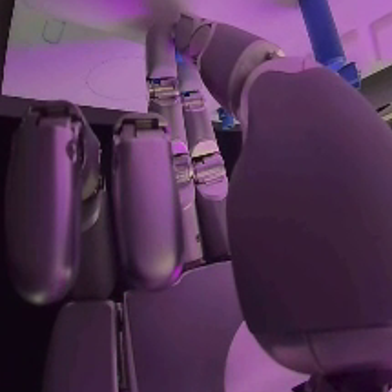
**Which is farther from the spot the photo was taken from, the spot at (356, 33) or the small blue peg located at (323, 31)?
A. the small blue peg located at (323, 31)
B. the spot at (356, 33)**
B. the spot at (356, 33)

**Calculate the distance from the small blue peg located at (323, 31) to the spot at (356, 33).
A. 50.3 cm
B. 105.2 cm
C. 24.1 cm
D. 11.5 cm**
D. 11.5 cm

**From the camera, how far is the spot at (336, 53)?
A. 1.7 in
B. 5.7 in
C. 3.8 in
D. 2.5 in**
C. 3.8 in

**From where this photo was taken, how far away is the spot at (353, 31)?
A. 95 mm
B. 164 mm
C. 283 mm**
B. 164 mm

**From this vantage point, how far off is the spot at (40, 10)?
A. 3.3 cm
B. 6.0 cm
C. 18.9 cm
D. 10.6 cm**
D. 10.6 cm

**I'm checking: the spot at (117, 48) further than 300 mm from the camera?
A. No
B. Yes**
A. No

